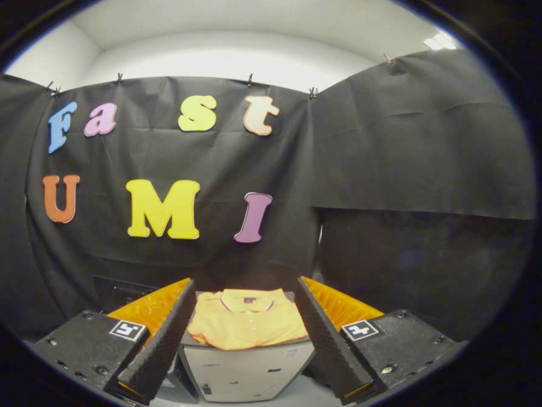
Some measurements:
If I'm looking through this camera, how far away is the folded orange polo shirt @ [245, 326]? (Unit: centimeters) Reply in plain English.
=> From where the picture was taken, the folded orange polo shirt @ [245, 326] is about 41 centimeters away.
